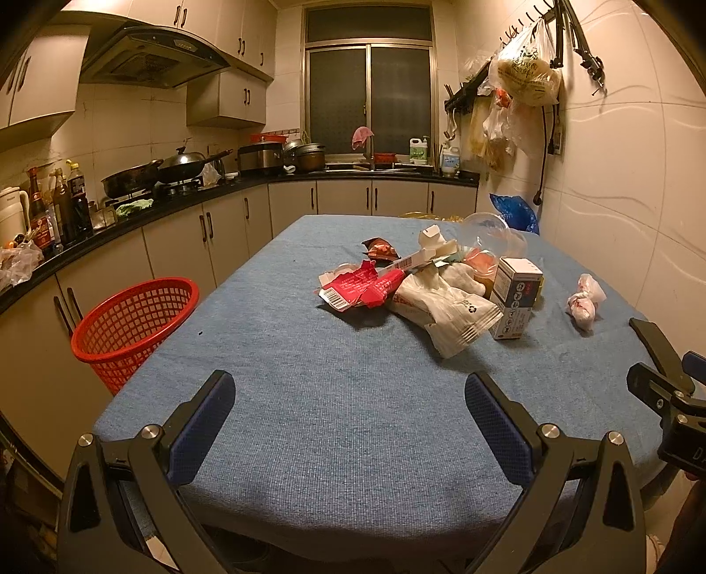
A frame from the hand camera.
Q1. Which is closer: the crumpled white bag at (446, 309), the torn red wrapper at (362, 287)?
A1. The crumpled white bag.

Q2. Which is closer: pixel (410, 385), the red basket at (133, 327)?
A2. Pixel (410, 385).

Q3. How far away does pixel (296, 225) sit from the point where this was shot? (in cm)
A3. 62.5 cm.

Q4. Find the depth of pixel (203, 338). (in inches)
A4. 9.5 in.

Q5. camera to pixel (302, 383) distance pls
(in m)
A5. 0.199 m.

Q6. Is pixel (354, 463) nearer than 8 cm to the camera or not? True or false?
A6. False.

